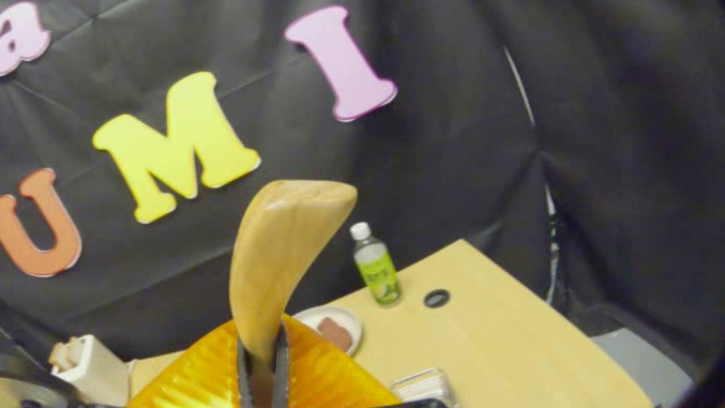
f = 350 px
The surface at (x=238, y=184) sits 78.8 cm from the camera.
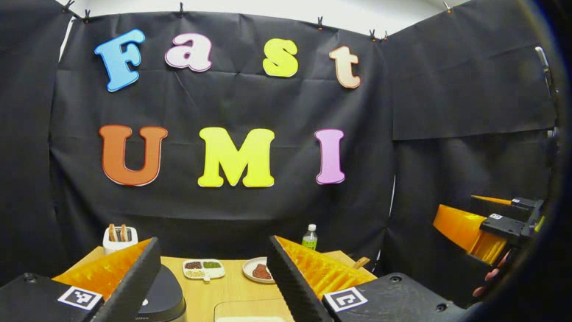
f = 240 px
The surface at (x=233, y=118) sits 101.8 cm from the camera.
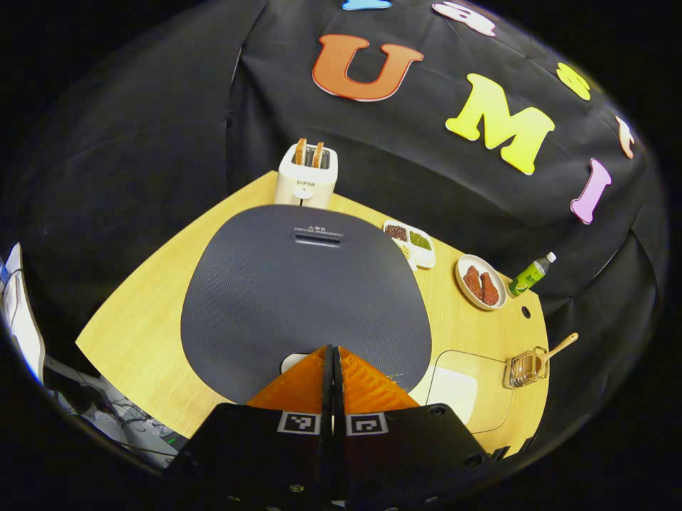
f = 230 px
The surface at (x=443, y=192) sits 65.0 cm from the camera.
